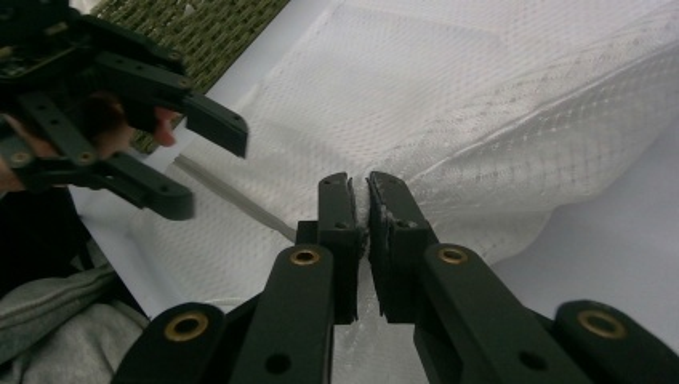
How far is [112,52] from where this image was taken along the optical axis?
201 mm

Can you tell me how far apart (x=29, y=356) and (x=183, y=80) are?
256mm

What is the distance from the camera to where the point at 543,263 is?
174 mm

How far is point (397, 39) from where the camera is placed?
30.5 centimetres

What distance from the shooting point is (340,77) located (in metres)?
0.311

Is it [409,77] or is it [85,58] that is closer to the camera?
[85,58]

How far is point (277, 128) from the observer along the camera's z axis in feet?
1.017

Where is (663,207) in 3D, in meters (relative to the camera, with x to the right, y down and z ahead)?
(0.157, 0.008, 0.167)

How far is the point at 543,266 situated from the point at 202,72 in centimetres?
36.2

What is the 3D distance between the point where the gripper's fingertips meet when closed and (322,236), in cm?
3.5

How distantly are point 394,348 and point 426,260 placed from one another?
12.5 cm

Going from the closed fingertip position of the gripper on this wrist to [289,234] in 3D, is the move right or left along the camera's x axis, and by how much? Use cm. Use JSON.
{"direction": "left", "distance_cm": 4.4}

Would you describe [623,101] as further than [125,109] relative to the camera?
No

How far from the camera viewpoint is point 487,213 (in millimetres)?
143

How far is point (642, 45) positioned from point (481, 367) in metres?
0.135

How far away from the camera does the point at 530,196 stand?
135mm

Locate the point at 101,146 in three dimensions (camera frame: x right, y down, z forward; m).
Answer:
(-0.150, -0.029, 0.219)

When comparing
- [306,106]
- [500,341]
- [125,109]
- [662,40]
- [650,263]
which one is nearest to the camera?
[500,341]

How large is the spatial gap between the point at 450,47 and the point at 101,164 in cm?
25.1

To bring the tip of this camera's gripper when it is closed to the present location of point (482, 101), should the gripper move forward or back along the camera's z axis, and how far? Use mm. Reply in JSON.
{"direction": "forward", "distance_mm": 27}

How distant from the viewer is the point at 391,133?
0.255 metres

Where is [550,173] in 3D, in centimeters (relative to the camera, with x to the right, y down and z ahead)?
(8.0, -0.7, 13.1)

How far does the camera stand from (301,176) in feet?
0.891

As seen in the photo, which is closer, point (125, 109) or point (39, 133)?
point (39, 133)

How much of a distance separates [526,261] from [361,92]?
18.2cm

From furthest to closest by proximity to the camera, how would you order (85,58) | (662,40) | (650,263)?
(85,58)
(650,263)
(662,40)

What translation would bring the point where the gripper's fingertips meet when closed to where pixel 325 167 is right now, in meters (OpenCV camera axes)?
(-0.019, -0.025, 0.154)
